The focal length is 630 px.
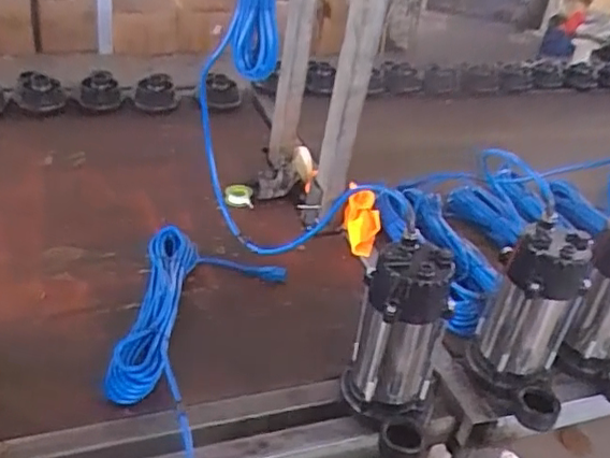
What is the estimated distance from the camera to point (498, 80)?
1.782 metres

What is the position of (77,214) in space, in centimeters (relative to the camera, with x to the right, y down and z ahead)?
(-51.8, -3.3, 143.8)

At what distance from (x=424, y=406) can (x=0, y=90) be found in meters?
1.123

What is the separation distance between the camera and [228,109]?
1.642 m

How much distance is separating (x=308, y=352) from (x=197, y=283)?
0.213m

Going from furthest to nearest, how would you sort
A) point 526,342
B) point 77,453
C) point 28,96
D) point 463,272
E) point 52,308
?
1. point 28,96
2. point 463,272
3. point 52,308
4. point 526,342
5. point 77,453

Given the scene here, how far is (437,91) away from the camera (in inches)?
68.35

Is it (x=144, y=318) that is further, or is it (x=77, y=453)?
(x=144, y=318)

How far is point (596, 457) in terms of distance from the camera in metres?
1.724

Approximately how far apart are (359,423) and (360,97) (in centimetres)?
52.7

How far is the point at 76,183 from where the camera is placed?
1.425m

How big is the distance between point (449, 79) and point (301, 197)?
2.361 ft

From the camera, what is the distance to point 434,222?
44.05 inches

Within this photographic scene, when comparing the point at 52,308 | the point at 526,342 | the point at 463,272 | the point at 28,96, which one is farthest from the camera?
the point at 28,96

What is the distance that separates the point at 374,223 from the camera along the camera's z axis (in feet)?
3.829

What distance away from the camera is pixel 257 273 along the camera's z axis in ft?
3.450

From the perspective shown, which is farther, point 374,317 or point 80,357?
point 80,357

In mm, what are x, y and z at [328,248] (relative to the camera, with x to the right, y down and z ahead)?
(41, 36, 1135)

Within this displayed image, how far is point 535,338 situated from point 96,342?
23.75 inches

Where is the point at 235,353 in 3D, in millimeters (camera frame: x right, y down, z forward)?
(-107, 191, 976)

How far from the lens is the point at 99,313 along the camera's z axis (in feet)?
3.096

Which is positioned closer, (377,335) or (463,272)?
(377,335)

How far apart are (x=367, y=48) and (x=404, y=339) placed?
437 mm
